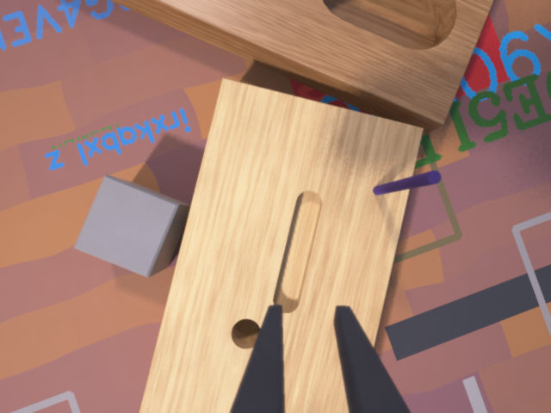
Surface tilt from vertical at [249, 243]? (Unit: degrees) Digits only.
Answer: 90
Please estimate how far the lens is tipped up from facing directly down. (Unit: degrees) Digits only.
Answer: 3
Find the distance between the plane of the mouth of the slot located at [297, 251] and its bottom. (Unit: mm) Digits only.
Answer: 7
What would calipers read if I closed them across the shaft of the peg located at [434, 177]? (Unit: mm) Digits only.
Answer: 4
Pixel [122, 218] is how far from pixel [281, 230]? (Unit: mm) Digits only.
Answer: 70
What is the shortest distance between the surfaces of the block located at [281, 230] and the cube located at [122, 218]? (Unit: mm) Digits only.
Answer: 4
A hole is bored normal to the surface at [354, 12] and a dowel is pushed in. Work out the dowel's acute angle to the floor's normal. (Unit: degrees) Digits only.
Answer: 0
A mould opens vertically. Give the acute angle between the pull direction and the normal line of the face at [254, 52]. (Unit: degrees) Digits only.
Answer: 90
